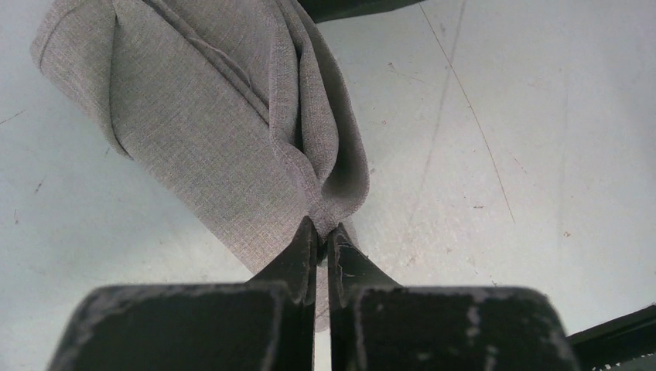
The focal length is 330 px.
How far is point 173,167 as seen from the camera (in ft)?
0.719

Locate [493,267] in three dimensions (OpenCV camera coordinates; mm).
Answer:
(114, 56, 229)

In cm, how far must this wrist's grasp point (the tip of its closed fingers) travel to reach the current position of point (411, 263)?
10.7

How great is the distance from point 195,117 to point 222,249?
0.093 metres

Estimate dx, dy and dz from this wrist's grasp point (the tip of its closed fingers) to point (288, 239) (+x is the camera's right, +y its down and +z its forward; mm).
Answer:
(-26, 18, 76)

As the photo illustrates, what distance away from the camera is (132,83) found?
215 mm

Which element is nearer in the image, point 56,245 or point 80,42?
point 80,42

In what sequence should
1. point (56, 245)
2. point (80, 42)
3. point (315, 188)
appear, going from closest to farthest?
point (315, 188), point (80, 42), point (56, 245)

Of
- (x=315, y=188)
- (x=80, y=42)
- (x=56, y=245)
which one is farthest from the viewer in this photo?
(x=56, y=245)

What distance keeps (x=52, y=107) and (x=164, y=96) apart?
8.6 cm

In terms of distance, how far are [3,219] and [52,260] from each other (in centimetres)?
4.6

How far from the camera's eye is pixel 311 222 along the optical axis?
13.0 cm

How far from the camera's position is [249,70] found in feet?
0.721

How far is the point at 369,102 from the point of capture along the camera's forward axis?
21.8 centimetres

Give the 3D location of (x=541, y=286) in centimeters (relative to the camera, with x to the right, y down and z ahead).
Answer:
(14.7, 6.9, 23.0)

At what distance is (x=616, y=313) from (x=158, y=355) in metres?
0.302

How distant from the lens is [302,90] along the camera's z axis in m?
0.155

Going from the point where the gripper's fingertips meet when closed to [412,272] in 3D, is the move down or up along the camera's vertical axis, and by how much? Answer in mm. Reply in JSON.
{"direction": "down", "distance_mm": 42}

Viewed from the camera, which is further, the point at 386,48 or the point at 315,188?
the point at 386,48

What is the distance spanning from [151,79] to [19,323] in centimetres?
22.0

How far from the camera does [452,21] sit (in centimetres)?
20.8

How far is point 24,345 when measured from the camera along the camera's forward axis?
10.21 inches

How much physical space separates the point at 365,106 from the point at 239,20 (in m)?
0.099

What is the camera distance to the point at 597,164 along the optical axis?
8.48 inches

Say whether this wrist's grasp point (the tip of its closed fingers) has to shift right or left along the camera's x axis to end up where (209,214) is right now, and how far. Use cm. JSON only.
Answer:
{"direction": "left", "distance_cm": 7.9}

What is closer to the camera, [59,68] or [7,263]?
[59,68]

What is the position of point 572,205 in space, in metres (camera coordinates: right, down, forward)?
(0.162, 0.013, 0.220)
